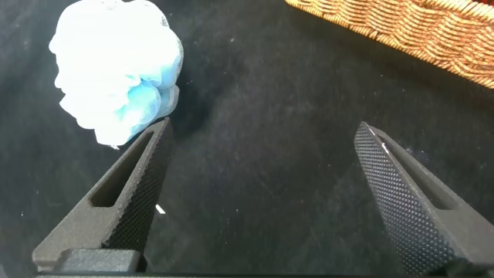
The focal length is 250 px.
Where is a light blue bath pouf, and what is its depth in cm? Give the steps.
Pixel: (116, 69)
Edge pixels: (57, 74), (179, 74)
Span in the image = 179 - 57 = 122 px
True span ~ 11.5 cm
Distance = focal length * true span / span in the image = 250 * 11.5 / 122 = 23.6 cm
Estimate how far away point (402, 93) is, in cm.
22.4
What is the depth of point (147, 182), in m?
0.095
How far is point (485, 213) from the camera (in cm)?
18.2
